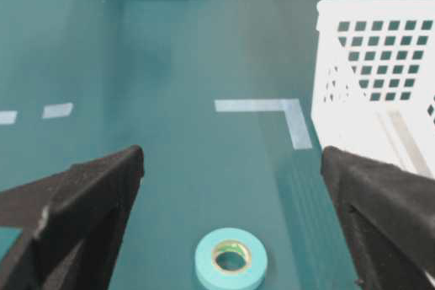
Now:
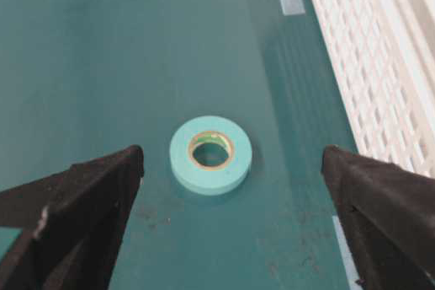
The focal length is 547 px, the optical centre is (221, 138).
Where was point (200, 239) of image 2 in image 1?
out of view
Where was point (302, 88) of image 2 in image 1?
[311, 208]
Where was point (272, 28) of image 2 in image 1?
[284, 159]
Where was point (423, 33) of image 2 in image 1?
[415, 166]
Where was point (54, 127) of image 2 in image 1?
hidden
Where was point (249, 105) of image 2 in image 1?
[264, 221]
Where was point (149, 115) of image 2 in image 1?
[177, 226]
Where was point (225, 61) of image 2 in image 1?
[244, 185]
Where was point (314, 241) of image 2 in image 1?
out of view
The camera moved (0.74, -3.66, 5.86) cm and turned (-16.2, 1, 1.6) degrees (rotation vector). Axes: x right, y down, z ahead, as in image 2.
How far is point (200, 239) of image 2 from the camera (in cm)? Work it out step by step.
Match in image 1: out of view, so can't triangulate
Estimated depth ≈ 33.5 cm
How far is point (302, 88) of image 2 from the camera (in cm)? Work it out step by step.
Match in image 1: (311, 208)
Lens distortion: small
With the camera's turn undone = (311, 208) rotated by (16.2, -1, -1.6) degrees = (301, 50)
Parallax in y = 50 - 88 = -38 px
Pixels from centre = 50 - 138 = -88 px
Depth = (focal length * move down - pixels from centre * move ahead) / parallax = (547 * (-3.66) - (-88) * 5.86) / (-38) = (-2002.02 - (-515.68)) / (-38) = -1486.34 / (-38) = 39.1 cm
